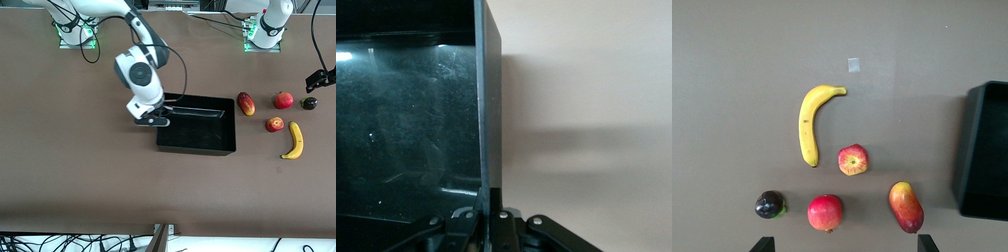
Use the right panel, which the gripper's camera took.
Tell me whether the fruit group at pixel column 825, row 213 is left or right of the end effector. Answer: left
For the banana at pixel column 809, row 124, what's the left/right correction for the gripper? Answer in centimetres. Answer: left by 10.6 centimetres
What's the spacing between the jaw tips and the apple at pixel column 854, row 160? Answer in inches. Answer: about 13.7 inches
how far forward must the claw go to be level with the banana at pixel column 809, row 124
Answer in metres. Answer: about 0.370 metres
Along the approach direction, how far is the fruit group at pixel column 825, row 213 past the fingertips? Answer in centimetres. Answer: about 35.0 centimetres
